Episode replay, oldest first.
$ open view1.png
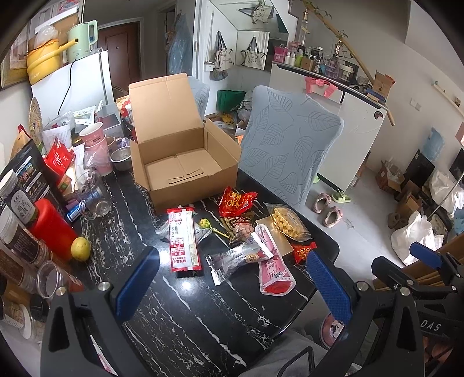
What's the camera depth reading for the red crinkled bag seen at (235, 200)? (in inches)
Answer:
About 17.0 inches.
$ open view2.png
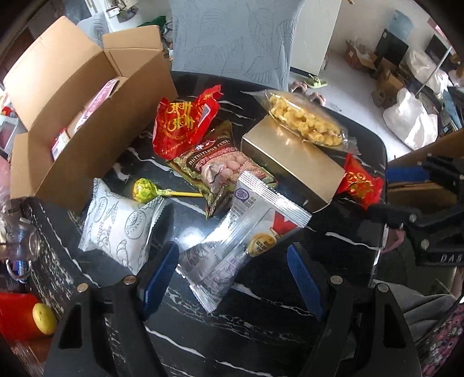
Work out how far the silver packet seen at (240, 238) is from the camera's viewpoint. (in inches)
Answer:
The depth is 4.9 inches.
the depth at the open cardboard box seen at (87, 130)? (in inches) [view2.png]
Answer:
5.3 inches.
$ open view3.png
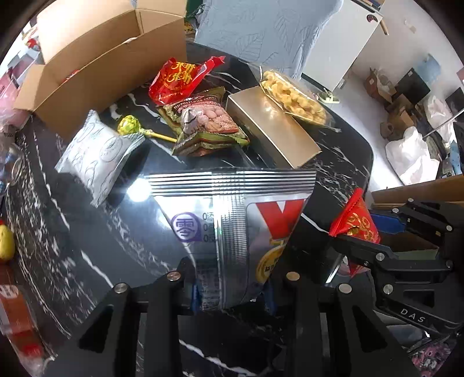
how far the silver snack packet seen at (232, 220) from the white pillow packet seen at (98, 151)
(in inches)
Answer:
Best guess: 6.0 inches.
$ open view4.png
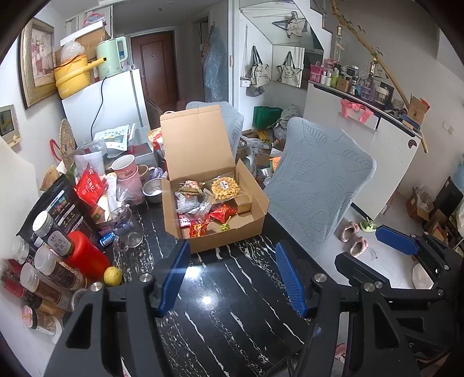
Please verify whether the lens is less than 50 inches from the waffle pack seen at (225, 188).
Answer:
yes
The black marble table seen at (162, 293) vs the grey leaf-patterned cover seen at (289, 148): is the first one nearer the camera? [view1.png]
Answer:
yes
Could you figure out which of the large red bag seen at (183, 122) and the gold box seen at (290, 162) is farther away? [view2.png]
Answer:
The large red bag lies farther out.
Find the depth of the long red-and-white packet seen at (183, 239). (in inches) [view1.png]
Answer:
Somewhere near 13.4 inches.
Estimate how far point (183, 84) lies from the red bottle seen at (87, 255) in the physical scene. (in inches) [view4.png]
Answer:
Roughly 141.6 inches in a straight line.
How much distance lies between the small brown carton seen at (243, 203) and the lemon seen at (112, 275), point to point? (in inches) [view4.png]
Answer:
Just about 17.3 inches.
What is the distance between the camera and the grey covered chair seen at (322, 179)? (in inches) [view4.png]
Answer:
Around 26.9 inches.
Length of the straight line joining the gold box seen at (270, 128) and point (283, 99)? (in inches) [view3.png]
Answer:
It comes to 1.5 inches.
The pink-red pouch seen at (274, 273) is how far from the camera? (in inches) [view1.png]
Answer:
About 12.4 inches.
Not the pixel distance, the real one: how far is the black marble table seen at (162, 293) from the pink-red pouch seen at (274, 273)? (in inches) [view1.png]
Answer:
About 8.8 inches.
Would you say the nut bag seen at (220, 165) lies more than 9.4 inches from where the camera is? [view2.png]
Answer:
no
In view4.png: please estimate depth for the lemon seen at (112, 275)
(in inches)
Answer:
Roughly 14.2 inches.
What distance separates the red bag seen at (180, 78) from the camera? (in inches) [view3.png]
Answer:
It's roughly 6.5 inches from the lens.
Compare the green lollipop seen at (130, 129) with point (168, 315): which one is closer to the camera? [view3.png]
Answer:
Point (168, 315) sits closer.
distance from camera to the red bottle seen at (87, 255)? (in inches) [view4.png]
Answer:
It's roughly 12.7 inches from the lens.
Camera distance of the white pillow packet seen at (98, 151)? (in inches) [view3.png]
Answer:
I'd estimate 5.3 inches.
